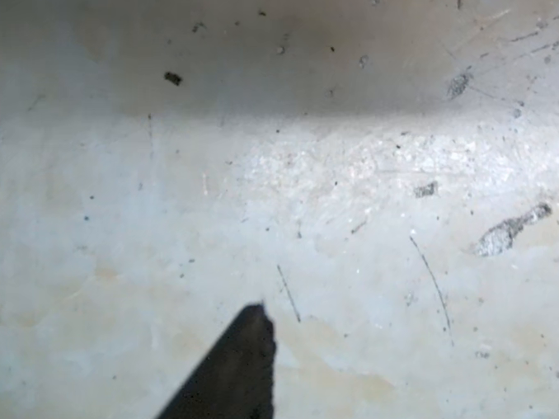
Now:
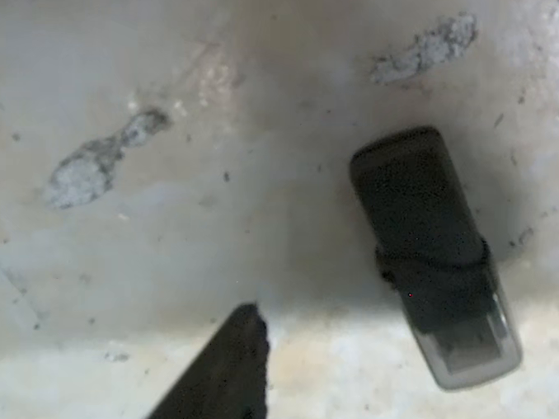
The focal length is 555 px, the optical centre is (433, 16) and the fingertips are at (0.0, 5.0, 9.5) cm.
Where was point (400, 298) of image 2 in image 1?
out of view
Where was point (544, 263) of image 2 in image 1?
out of view
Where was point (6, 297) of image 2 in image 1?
[434, 308]
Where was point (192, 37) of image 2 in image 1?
out of view
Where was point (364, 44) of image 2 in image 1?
out of view
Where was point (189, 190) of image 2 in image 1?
[550, 252]
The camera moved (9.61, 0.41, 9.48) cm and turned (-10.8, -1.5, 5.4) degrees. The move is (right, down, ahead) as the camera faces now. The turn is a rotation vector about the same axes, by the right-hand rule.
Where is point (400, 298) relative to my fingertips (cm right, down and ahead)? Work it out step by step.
Same point in image 1: out of view, so can't triangulate
Estimated depth ≈ 10.8 cm
Right of the camera ≈ -0.6 cm
Down from the camera ≈ 5.1 cm
From the fingertips = (right, down, depth) − fingertips = (-0.6, 5.1, 10.8) − (0.0, 5.0, 9.5) = (-0.6, 0.1, 1.3) cm
Would the fingertips close on that exact spot? maybe
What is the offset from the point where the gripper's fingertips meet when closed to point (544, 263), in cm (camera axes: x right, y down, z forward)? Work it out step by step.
Same point in image 1: out of view, so can't triangulate
Estimated depth ≈ 11.4 cm
Right of the camera ≈ 2.3 cm
Down from the camera ≈ 4.8 cm
From the fingertips = (right, down, depth) − fingertips = (2.3, 4.8, 11.4) − (0.0, 5.0, 9.5) = (2.3, -0.2, 1.9) cm
Would the fingertips close on that exact spot? no
